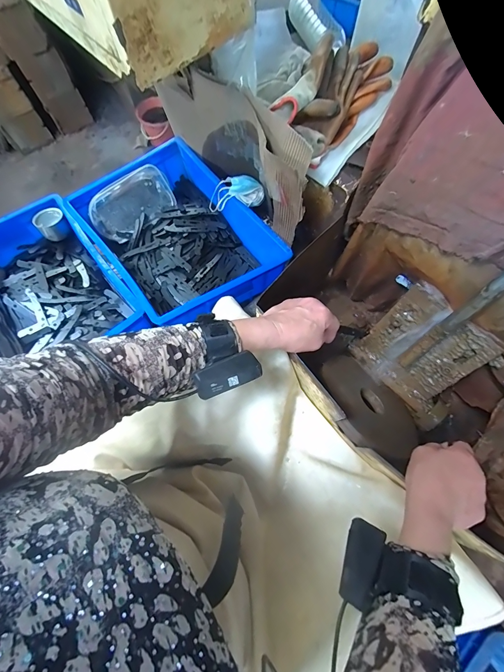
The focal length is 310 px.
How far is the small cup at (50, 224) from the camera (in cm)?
69.0
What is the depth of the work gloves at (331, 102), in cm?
50.5
